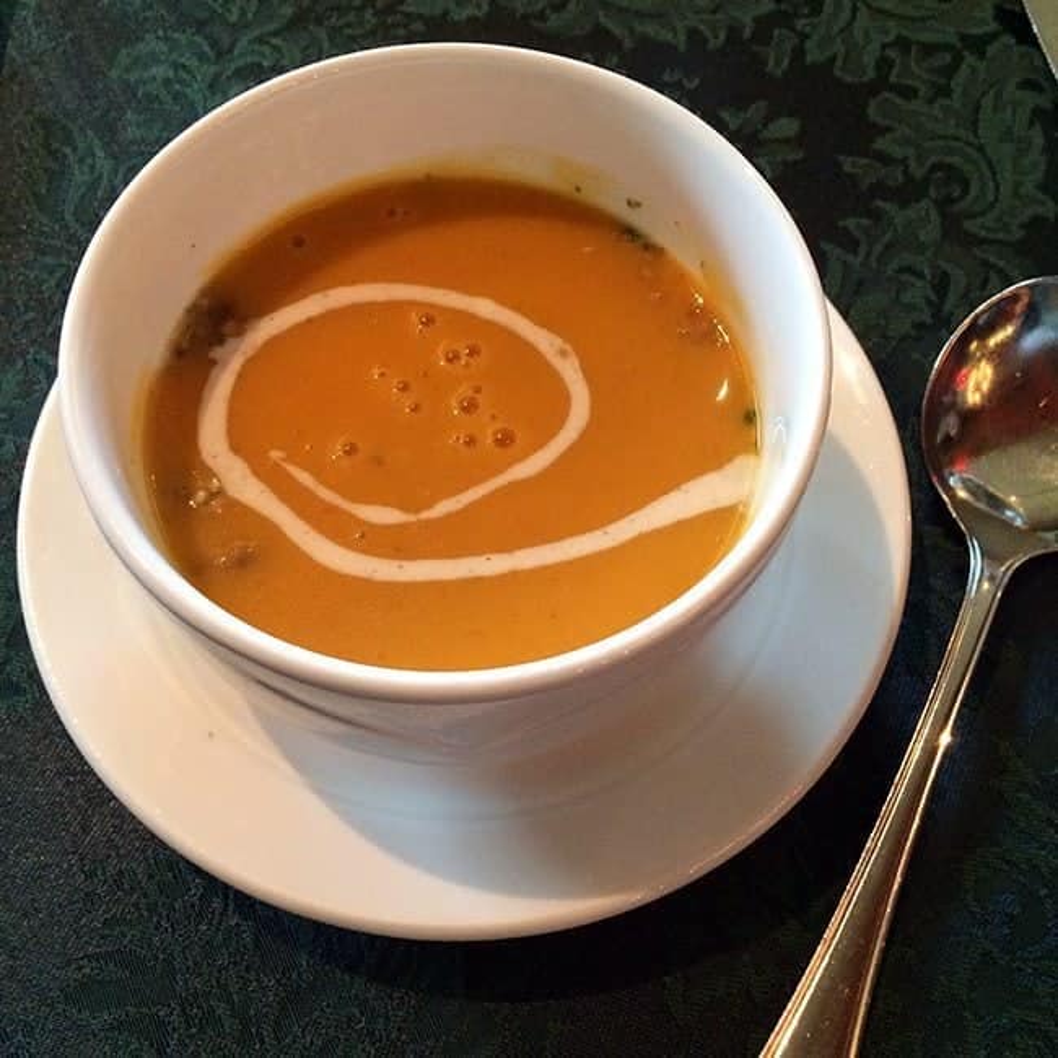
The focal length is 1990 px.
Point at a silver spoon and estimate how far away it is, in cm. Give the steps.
Location: (1003, 529)
Edge pixels: (821, 1057), (1042, 282)
Size in pixels = sqrt((1042 - 821)**2 + (1057 - 282)**2) = 806 px
Physical size ~ 14.4 cm
Depth = focal length * physical size / size in pixels = 1990 * 14.4 / 806 = 35.6 cm
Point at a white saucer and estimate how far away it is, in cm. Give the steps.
Location: (507, 808)
Edge pixels: (90, 762), (878, 677)
Size in pixels = sqrt((878 - 90)**2 + (762 - 677)**2) = 793 px
Physical size ~ 12.5 cm
Depth = focal length * physical size / size in pixels = 1990 * 12.5 / 793 = 31.4 cm
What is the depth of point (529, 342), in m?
0.35
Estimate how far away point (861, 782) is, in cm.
32.9
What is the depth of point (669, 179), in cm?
33.6
